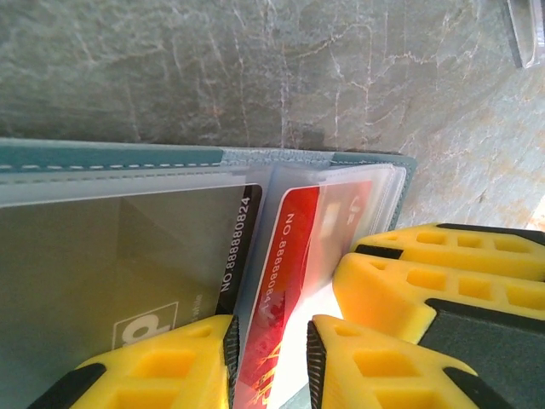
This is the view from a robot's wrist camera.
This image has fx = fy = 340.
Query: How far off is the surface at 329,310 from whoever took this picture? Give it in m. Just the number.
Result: 0.132
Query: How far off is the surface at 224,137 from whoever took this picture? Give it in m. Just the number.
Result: 0.077
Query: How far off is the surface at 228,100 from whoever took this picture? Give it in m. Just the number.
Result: 0.073
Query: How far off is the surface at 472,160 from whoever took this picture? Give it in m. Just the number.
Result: 0.204
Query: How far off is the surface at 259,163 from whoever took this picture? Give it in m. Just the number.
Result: 0.081
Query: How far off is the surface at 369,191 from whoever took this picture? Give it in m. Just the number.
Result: 0.115
